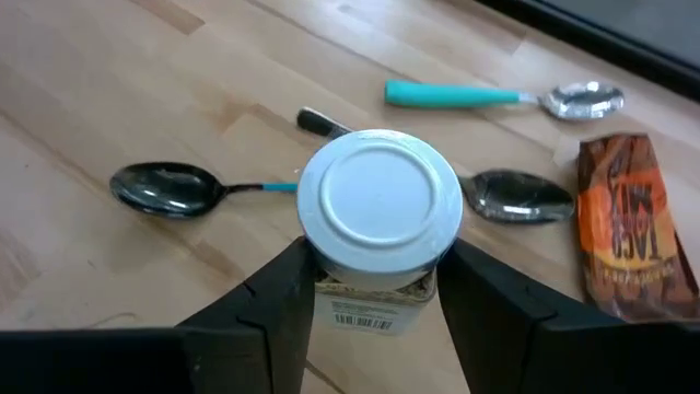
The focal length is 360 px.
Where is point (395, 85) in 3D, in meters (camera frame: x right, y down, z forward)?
(0.037, -0.086, 0.282)

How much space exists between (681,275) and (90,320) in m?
0.372

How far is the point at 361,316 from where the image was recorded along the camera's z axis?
131 millimetres

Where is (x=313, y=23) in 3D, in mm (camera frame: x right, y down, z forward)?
(-32, -159, 330)

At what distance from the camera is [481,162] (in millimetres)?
272

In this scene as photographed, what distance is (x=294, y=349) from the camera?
0.256 ft

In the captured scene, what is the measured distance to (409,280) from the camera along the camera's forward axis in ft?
0.310

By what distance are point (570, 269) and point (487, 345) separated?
198mm

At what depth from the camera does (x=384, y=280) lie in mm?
91

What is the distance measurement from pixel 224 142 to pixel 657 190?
30.7 cm

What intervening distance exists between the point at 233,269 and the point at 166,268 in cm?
4.2

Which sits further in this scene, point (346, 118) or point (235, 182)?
point (346, 118)

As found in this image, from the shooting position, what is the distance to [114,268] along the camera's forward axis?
223 mm

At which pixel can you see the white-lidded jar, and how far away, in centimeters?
(380, 211), 9.2 centimeters

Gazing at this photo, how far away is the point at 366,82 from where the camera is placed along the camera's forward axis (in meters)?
0.302

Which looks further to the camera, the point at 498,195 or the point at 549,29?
the point at 549,29

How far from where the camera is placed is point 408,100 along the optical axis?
0.282m

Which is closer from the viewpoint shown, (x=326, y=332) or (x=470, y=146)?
(x=326, y=332)
